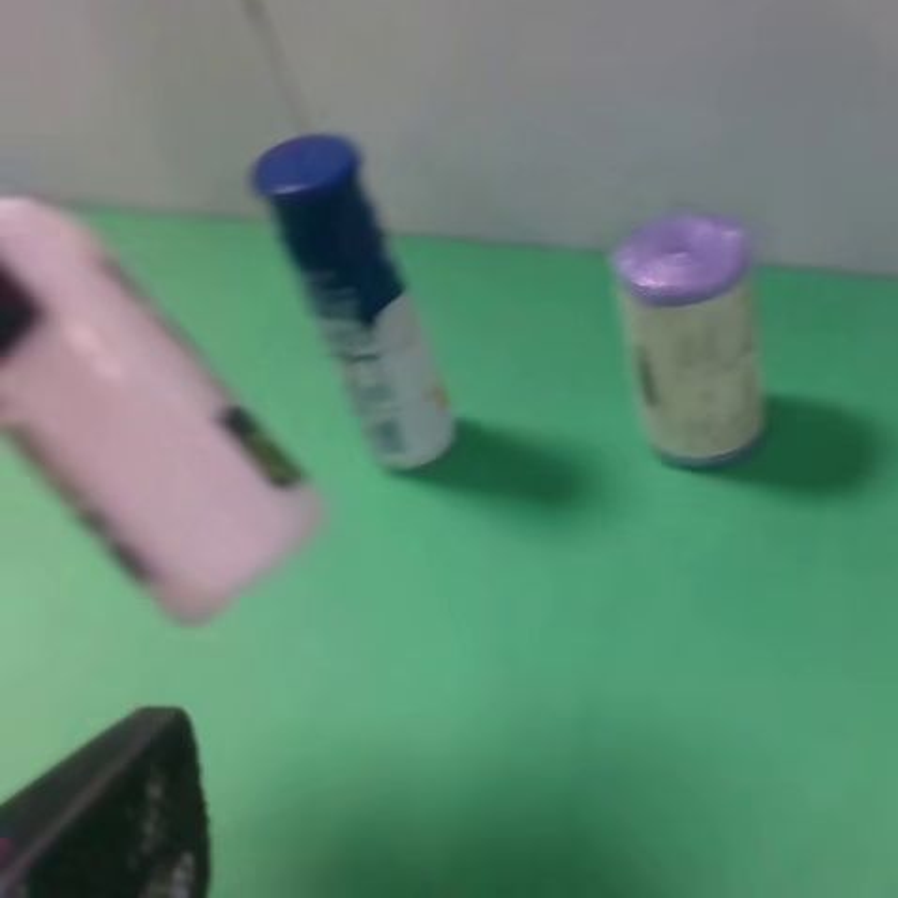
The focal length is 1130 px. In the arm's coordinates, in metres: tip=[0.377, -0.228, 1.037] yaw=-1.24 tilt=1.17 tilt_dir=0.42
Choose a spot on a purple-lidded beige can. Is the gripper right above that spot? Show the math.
Purple-lidded beige can: pixel (690, 335)
Going straight down, the gripper lands: below the picture
Gap right in the picture ≈ -0.007 m
Gap up in the picture ≈ 0.319 m
Picture right, in the arm's axes = (cos(yaw), sin(yaw)) = (cos(-1.24), sin(-1.24)) = (0.325, -0.946)
Picture up, in the arm's axes = (-sin(yaw), cos(yaw)) = (0.946, 0.325)
Move = gap right × picture right + gap up × picture up = -0.007 × (0.325, -0.946) + 0.319 × (0.946, 0.325) = (0.299, 0.110) m
Goal = tip + move = (0.377, -0.228) + (0.299, 0.110) = (0.676, -0.118) m
Length of the move = √(0.299² + 0.110²) = 0.319 m
Lined up (within 0.02 m)? 0.319 ≥ 0.02, so no
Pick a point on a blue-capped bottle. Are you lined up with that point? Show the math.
Blue-capped bottle: pixel (348, 299)
Going straight down, the gripper lands: below the picture
Gap right in the picture ≈ -0.150 m
Gap up in the picture ≈ 0.333 m
Picture right, in the arm's axes = (cos(yaw), sin(yaw)) = (cos(-1.24), sin(-1.24)) = (0.325, -0.946)
Picture up, in the arm's axes = (-sin(yaw), cos(yaw)) = (0.946, 0.325)
Move = gap right × picture right + gap up × picture up = -0.150 × (0.325, -0.946) + 0.333 × (0.946, 0.325) = (0.266, 0.250) m
Goal = tip + move = (0.377, -0.228) + (0.266, 0.250) = (0.643, 0.022) m
Length of the move = √(0.266² + 0.250²) = 0.365 m
Lined up (within 0.02 m)? 0.365 ≥ 0.02, so no
